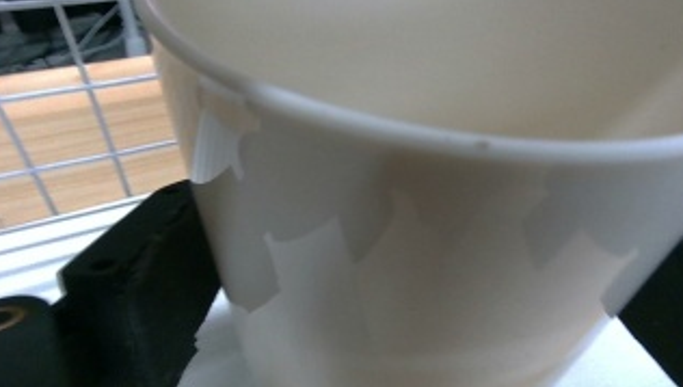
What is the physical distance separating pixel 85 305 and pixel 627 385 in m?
0.133

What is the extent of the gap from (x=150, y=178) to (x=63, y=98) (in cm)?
8.8

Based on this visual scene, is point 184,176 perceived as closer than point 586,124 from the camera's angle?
No

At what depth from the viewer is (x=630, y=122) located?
0.068 meters

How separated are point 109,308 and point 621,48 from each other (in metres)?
0.084

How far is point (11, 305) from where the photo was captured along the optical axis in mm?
70

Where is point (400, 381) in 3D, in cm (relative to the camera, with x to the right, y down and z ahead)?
(0.7, 2.3, 5.5)

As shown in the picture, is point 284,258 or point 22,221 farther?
point 22,221

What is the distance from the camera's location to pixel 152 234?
7.5cm

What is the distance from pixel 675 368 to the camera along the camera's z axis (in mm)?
74

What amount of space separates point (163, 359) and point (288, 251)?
43 mm

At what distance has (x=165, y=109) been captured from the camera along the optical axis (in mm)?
248

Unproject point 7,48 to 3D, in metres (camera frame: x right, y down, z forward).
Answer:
(-0.957, -0.415, 1.442)

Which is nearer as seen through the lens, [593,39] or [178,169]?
[593,39]

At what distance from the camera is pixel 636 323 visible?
8.2 cm

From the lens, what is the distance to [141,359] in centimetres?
7.1

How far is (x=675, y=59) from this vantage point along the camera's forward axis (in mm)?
60
